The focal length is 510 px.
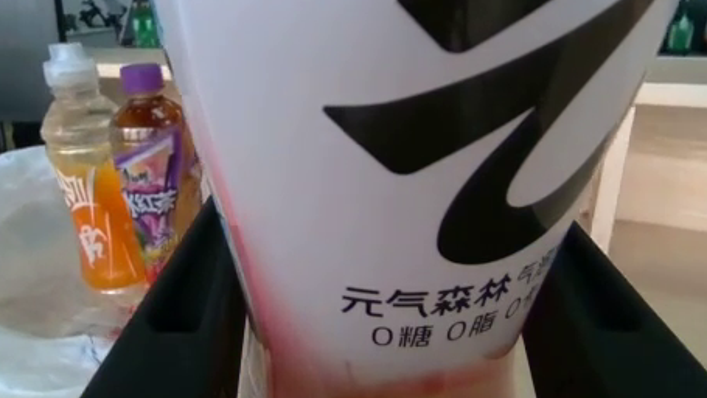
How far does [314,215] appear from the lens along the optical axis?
6.3 cm

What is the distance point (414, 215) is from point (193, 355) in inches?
1.55

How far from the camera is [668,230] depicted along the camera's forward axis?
1.812ft

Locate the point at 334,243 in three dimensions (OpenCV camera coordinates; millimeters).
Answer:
(-2, 6, 66)

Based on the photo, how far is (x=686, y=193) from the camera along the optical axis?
0.538m

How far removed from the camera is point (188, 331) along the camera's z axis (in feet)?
0.272

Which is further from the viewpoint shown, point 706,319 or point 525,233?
point 706,319

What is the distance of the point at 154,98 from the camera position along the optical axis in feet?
1.280

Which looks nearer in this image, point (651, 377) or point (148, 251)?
point (651, 377)

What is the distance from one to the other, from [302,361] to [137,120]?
346mm

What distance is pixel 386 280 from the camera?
2.73 inches

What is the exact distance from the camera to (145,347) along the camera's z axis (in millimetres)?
75

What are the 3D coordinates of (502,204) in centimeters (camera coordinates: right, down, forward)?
(1.8, 0.1, 6.3)

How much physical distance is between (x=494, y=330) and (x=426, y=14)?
0.056 m

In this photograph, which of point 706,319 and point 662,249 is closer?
point 706,319

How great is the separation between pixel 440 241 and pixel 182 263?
0.050 m

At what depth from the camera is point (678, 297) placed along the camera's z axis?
0.453 metres

